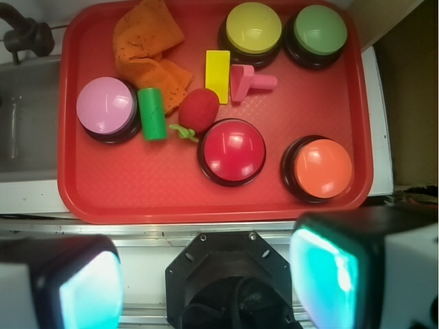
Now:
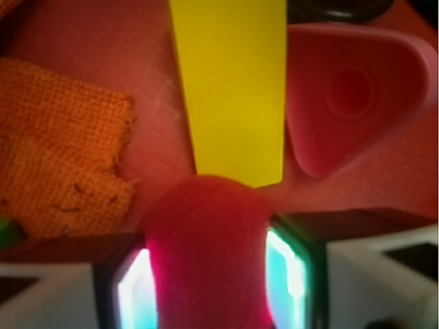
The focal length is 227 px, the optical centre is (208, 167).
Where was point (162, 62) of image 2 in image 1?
[202, 69]
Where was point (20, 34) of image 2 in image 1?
[169, 55]
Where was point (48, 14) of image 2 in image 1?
[177, 52]
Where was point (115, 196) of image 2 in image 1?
[184, 94]
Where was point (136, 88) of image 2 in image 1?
[194, 73]
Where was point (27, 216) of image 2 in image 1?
[162, 93]
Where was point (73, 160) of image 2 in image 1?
[177, 83]
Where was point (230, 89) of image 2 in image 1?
[215, 75]
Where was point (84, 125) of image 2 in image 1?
[181, 78]
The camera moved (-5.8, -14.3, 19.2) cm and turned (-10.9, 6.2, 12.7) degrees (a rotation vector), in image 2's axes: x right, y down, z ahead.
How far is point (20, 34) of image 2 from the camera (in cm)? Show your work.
In image 1: (169, 55)
Lens distortion: too large to triangulate
Depth ≈ 6.7 cm
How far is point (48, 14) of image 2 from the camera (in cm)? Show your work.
In image 1: (177, 52)
Lens distortion: too large to triangulate
Depth ≈ 6.8 cm
